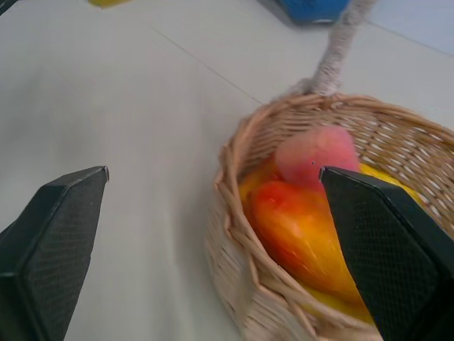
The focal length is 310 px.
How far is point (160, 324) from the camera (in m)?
0.218
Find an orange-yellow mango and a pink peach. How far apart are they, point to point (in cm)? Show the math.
Orange-yellow mango: pixel (296, 231), depth ≈ 19.1 cm
Pink peach: pixel (316, 155), depth ≈ 22.2 cm
Difference in the image plane ≈ 5.2 cm
Depth difference = 22.2 - 19.1 = 3.1 cm
Total distance = √(difference in the image plane² + depth difference²) = √(5.2² + 3.1²) = 6.1 cm
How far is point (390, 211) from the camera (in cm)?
6.8
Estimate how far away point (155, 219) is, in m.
0.276
